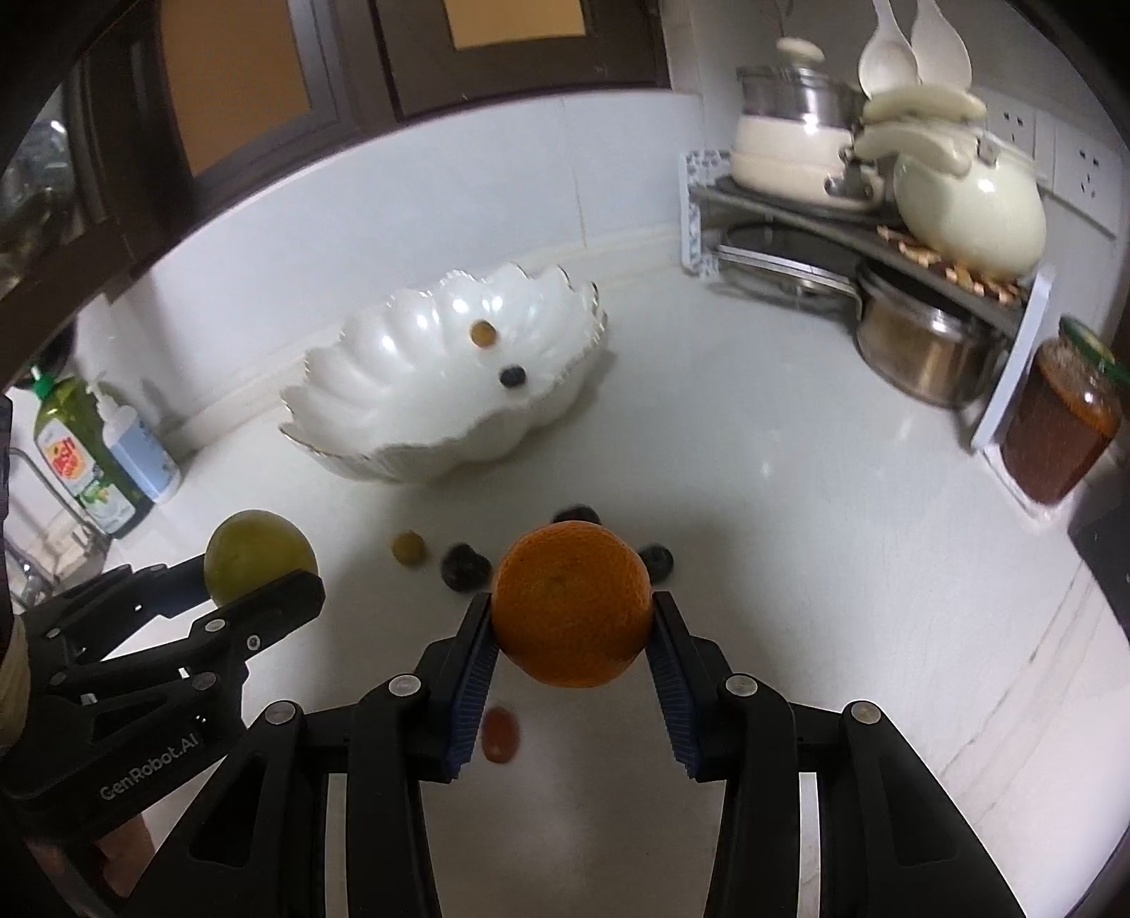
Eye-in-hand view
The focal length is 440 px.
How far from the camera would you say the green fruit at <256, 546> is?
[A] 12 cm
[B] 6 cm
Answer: A
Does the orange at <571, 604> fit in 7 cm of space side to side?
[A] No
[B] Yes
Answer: B
